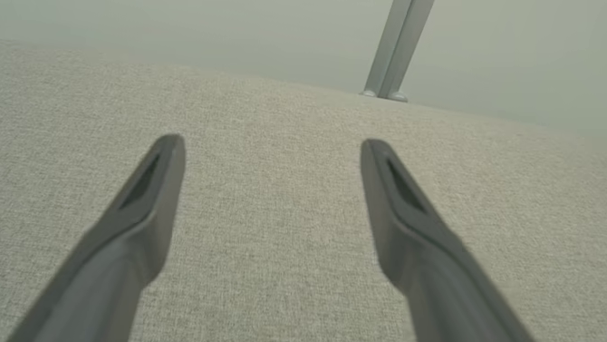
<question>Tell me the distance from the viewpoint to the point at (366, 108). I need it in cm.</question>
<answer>45.0</answer>
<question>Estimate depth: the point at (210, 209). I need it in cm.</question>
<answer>27.7</answer>
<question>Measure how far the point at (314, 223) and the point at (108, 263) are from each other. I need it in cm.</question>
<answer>22.6</answer>
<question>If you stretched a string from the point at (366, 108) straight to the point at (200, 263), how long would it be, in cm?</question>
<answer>26.3</answer>
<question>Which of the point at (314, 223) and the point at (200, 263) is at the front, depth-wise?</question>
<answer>point at (200, 263)</answer>
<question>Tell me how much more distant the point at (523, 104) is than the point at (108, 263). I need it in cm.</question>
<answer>78.5</answer>
